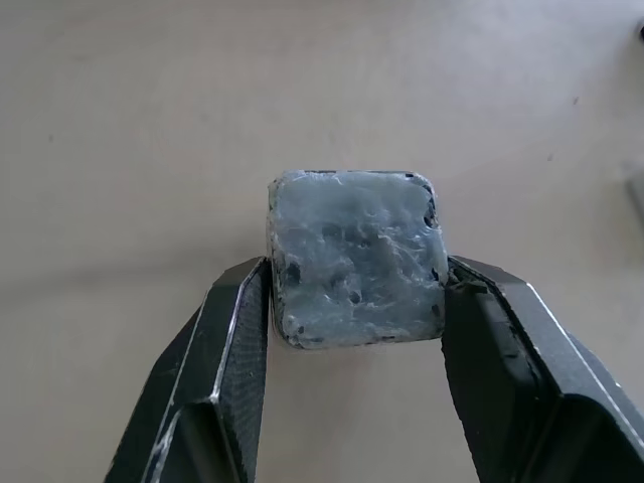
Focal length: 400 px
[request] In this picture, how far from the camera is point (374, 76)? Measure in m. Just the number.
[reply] 0.152
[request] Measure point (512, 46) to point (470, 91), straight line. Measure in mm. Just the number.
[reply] 36
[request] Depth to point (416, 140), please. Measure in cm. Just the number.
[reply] 14.7
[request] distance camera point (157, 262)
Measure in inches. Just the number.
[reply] 4.4
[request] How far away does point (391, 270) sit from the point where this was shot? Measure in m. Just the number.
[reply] 0.093
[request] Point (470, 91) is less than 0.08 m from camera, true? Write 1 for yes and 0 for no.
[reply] 0
